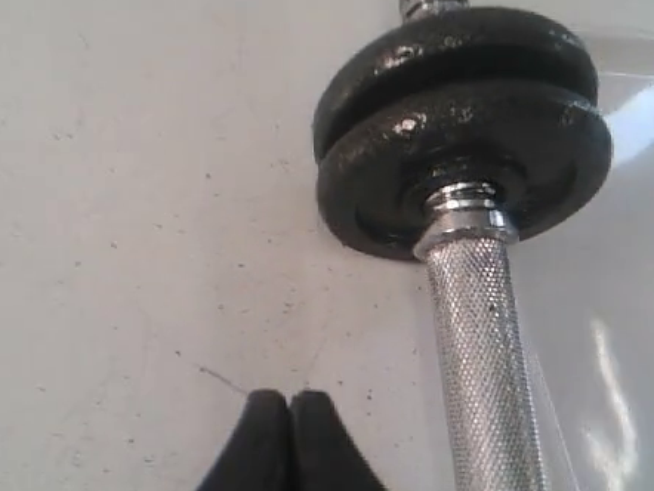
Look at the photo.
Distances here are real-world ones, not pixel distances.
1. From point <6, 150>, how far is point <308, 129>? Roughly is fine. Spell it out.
eleven centimetres
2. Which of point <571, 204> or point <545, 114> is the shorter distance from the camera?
point <545, 114>
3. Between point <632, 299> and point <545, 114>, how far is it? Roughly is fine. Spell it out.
fifteen centimetres
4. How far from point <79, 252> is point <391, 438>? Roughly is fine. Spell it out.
twelve centimetres
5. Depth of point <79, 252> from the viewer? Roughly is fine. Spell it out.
twenty-three centimetres
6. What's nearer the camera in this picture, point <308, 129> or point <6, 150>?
point <6, 150>
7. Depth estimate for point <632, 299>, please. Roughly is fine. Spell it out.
thirty-three centimetres
